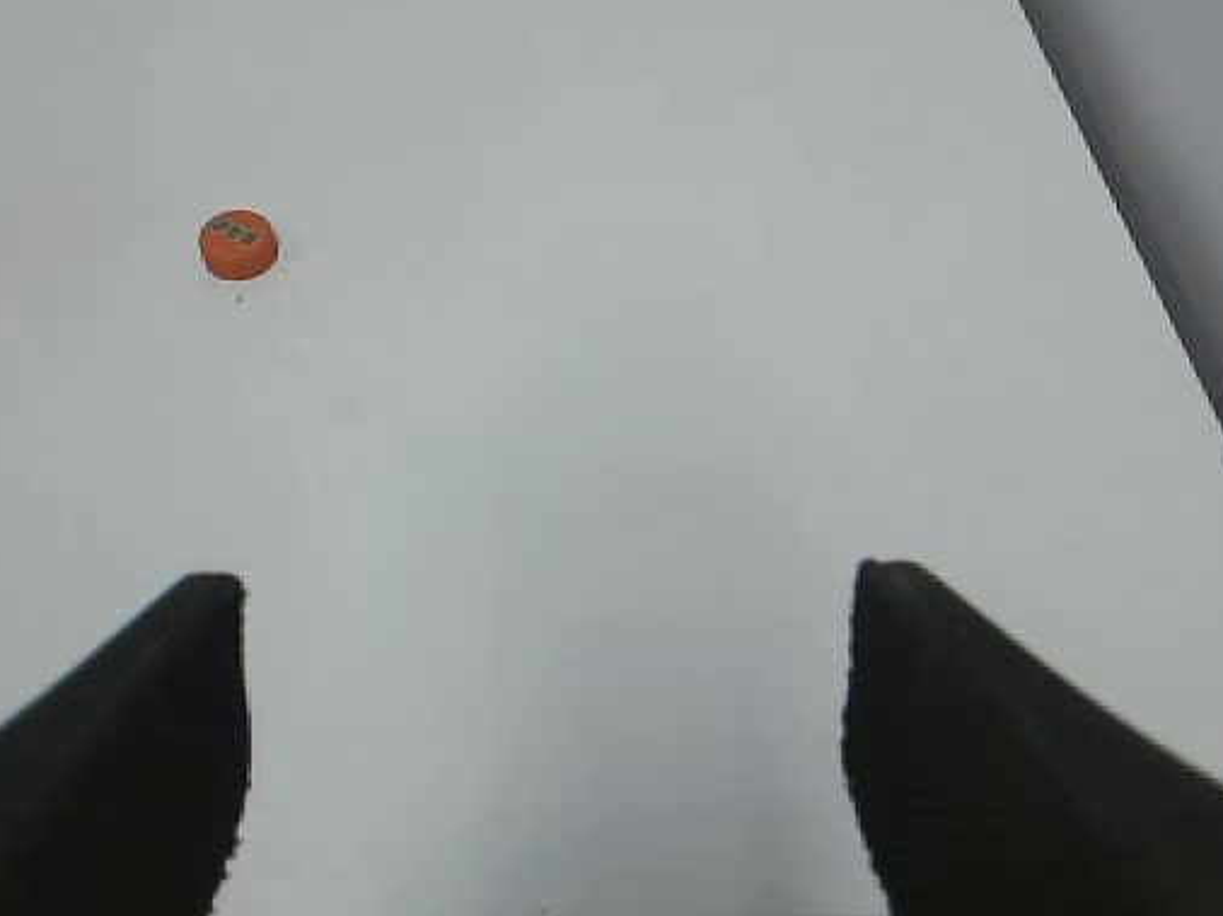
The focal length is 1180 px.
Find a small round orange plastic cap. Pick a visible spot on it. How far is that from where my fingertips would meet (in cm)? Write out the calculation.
Where the fingertips would meet: at (555, 658), depth ≈ 12.1 cm
Small round orange plastic cap: at (240, 247), depth ≈ 47.1 cm
Ahead = object depth - fingertip depth = 47.1 - 12.1 = 35.0 cm
Right of the fingertips ≈ -12.8 cm
Down from the fingertips ≈ -9.0 cm
Straight-line distance = sqrt(ahead^2 + right^2 + down^2) = sqrt(35.0^2 + (-12.8)^2 + (-9.0)^2) = 38.3 cm
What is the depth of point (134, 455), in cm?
42.5
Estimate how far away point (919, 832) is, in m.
0.10
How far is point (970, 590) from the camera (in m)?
0.39
